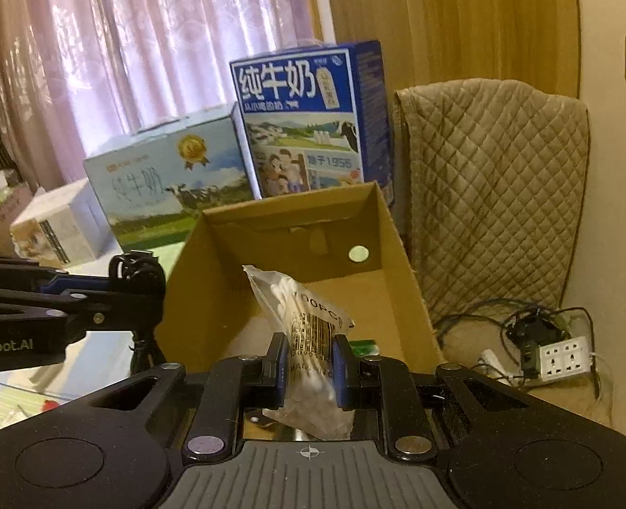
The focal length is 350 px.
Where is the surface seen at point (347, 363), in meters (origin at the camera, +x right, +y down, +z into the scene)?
(0.011, 0.033, 0.105)

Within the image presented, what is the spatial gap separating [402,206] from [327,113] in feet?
0.792

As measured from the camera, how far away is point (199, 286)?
0.378 metres

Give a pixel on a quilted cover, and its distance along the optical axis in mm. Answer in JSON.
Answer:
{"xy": [499, 196], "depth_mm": 606}

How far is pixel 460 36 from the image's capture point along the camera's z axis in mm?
498

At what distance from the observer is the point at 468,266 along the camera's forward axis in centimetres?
68.6

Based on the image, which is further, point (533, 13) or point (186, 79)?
point (186, 79)

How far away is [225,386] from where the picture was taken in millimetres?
79

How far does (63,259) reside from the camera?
0.603 m

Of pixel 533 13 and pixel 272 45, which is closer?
pixel 533 13

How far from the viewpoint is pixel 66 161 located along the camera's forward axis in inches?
57.54

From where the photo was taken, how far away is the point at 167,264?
567 millimetres

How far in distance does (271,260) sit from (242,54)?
1160 millimetres

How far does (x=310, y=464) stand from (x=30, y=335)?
0.315 ft

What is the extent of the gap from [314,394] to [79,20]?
176.8cm

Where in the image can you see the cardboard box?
(398, 262)

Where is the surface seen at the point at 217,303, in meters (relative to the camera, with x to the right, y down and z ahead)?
(-0.116, 0.060, 0.423)

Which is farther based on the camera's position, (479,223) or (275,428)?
(479,223)

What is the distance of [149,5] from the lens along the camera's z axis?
1.082 meters
